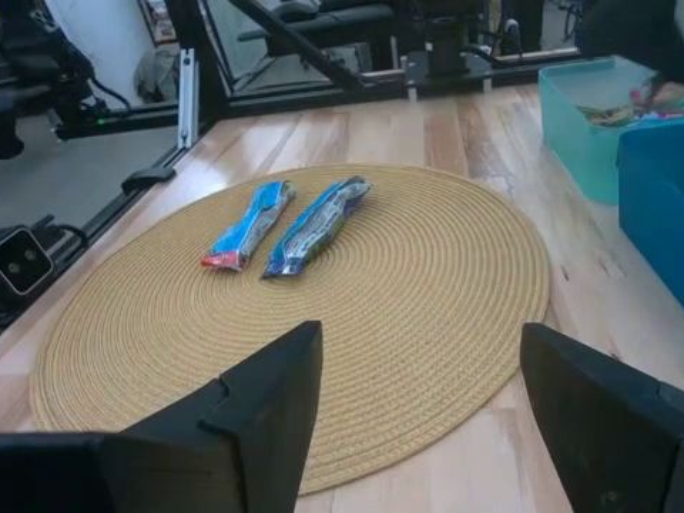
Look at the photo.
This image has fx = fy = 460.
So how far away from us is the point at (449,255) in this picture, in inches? 13.3
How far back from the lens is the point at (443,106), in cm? 63.1
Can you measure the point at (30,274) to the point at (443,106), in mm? 510
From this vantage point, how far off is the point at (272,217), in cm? 41.5
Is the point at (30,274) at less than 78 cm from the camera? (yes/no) Yes
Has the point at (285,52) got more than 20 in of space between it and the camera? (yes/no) Yes
